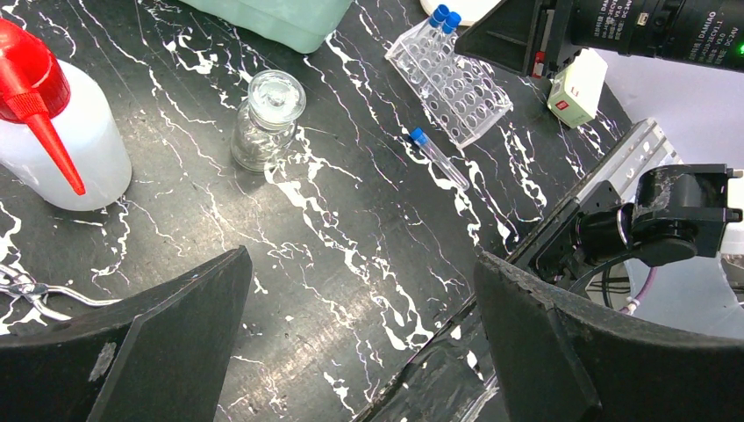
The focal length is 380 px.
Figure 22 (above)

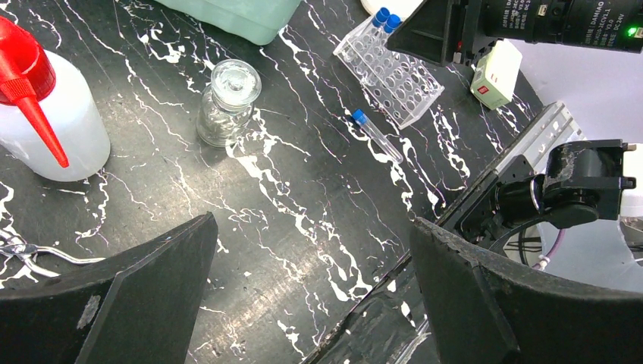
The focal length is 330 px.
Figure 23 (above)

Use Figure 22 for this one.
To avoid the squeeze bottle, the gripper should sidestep right.
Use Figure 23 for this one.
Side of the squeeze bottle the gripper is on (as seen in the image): right
